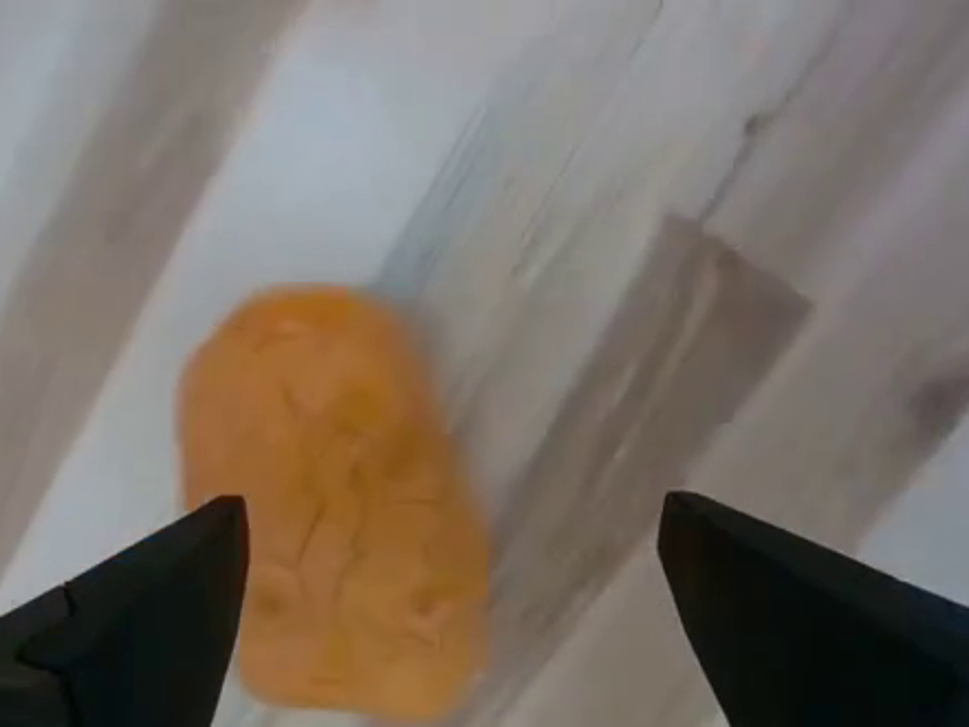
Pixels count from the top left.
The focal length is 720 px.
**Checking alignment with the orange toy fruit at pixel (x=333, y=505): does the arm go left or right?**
left

